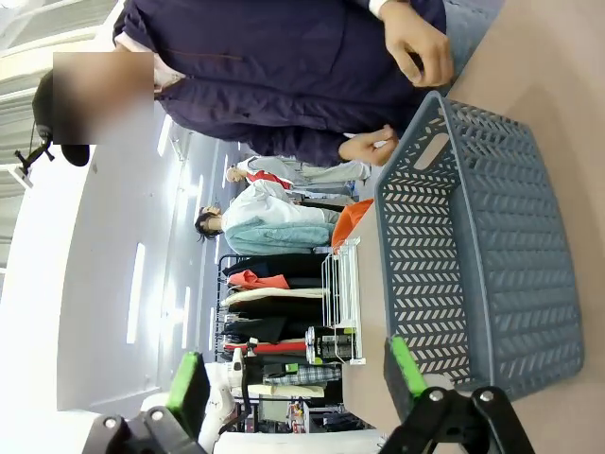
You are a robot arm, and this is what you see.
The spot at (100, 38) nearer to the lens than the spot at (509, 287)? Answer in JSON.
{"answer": false}

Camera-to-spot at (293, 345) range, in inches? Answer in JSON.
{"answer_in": 81.7}

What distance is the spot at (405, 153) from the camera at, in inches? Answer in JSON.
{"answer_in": 16.7}

